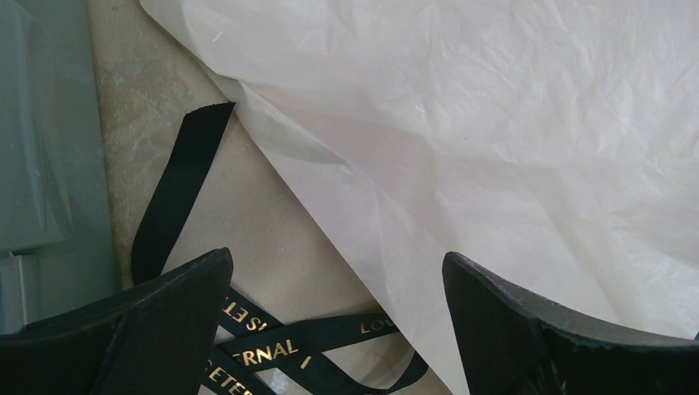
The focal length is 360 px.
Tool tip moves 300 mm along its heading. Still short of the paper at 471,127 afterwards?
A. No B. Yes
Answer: A. No
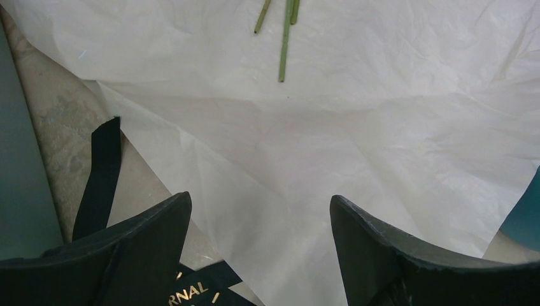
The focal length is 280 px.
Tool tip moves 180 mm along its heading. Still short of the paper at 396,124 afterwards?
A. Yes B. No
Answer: B. No
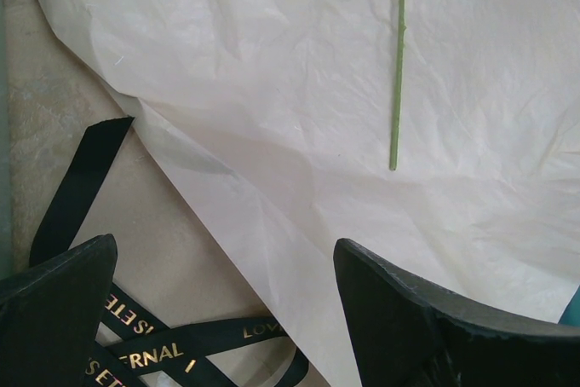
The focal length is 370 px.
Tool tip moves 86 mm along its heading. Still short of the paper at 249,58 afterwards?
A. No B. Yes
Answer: B. Yes
